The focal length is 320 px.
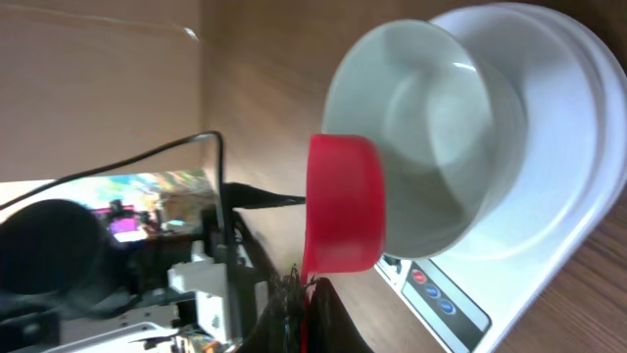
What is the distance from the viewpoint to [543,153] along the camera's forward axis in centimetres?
14.5

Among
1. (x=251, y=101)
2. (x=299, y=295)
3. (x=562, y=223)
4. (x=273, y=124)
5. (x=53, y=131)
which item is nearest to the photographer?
(x=299, y=295)

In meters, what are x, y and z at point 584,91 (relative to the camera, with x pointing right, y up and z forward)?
(0.114, 0.035, 0.131)

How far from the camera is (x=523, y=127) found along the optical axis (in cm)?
14.9

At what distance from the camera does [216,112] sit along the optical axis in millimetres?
794

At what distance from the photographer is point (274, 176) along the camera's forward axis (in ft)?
1.69

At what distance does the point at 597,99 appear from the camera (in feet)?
0.43

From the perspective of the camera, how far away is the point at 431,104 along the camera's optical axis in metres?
0.19

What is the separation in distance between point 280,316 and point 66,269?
0.563 ft

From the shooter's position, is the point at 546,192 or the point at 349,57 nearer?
the point at 546,192

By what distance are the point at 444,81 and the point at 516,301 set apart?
0.13 metres

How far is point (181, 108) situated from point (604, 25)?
94.6 cm

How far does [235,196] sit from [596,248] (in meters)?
0.23

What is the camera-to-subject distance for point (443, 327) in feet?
0.77

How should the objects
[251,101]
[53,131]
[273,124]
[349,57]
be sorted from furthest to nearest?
[53,131], [251,101], [273,124], [349,57]

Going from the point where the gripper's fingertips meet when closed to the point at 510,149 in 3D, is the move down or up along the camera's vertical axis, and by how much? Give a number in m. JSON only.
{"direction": "up", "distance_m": 0.046}

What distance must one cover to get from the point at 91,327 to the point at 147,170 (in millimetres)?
801

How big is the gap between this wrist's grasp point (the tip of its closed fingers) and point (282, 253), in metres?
0.44

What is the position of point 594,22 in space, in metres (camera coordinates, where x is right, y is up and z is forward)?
(0.139, 0.075, 0.155)

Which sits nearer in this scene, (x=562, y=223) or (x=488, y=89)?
(x=488, y=89)

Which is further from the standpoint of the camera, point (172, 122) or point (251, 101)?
point (172, 122)

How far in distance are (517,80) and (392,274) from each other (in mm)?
184

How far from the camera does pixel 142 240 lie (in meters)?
0.26

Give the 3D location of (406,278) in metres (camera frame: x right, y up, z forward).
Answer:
(0.078, -0.085, 0.261)

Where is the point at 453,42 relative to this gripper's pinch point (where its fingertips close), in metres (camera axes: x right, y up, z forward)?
(0.058, 0.089, 0.034)

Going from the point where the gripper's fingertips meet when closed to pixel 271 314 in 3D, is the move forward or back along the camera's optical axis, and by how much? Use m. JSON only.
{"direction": "back", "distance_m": 0.027}

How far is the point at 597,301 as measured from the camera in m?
0.17
